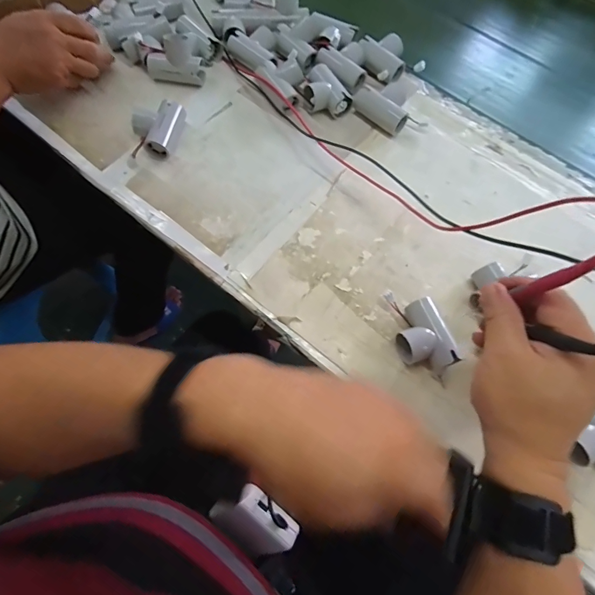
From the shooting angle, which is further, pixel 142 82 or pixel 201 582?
pixel 142 82

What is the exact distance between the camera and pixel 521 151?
53.4 centimetres

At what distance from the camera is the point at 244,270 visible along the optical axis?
44.4 cm

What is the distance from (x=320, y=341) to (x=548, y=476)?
0.760ft

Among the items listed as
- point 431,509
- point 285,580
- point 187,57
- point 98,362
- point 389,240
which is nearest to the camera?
point 431,509

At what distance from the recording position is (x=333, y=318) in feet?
1.401

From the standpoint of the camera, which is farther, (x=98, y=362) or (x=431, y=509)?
(x=98, y=362)

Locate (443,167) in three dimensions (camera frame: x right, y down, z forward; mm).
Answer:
(200, -178, 517)

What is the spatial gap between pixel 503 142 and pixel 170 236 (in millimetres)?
479

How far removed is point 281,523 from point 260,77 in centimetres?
55.3

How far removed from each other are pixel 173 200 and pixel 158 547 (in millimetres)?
371

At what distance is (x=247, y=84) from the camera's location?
0.556 metres

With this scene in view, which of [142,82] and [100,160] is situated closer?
[100,160]

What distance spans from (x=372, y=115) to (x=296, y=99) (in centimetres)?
10.8

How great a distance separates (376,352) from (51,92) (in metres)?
0.549

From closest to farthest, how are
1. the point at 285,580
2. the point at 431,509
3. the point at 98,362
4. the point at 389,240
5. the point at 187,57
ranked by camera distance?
the point at 431,509, the point at 98,362, the point at 285,580, the point at 389,240, the point at 187,57

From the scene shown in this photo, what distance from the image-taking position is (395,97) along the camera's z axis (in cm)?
54.0

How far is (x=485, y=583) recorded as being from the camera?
0.779ft

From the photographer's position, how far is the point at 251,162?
0.509 m

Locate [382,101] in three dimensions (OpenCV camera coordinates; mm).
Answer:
(117, -268, 516)

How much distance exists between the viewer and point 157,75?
0.540 meters

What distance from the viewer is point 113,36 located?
0.548 metres

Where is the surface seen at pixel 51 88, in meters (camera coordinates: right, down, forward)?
(-0.332, -0.283, 0.510)
